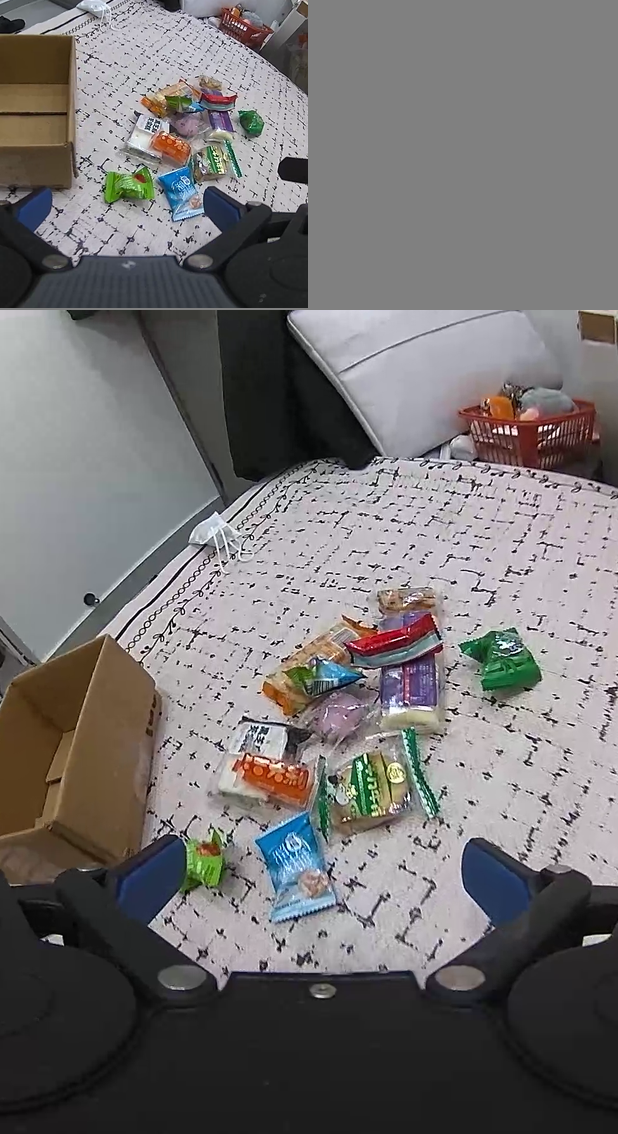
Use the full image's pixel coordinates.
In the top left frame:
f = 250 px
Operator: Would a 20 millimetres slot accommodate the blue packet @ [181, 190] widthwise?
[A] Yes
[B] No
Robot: B
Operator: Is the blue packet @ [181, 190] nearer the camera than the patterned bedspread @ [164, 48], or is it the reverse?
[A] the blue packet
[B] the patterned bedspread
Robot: A
